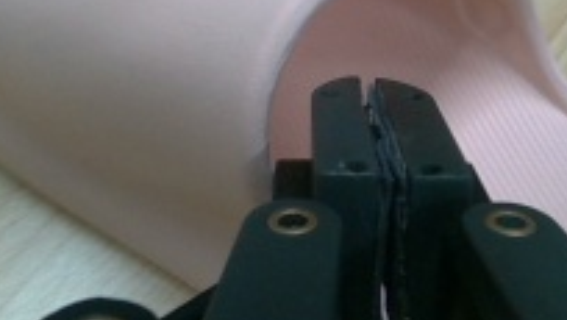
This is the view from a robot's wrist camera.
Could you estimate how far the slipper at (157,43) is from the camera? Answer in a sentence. The distance from the camera to the slipper at (157,43) is 4.7 in.
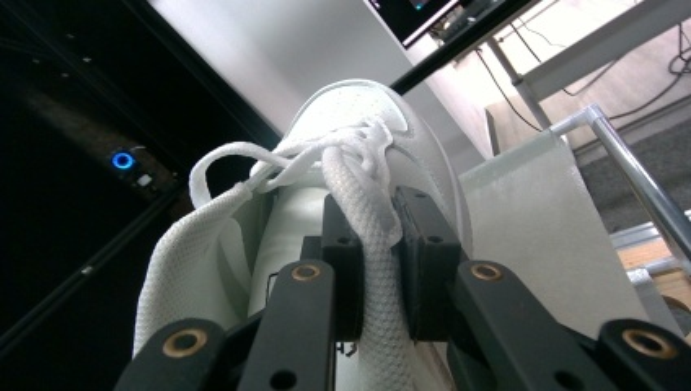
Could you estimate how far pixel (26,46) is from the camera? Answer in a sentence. The distance from the camera to pixel (26,46) is 48.5 in.
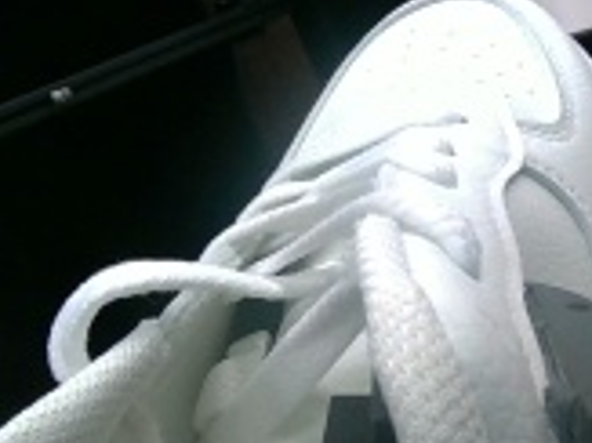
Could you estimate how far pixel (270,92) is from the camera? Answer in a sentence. The distance from the camera to pixel (270,92) is 60.7 in.
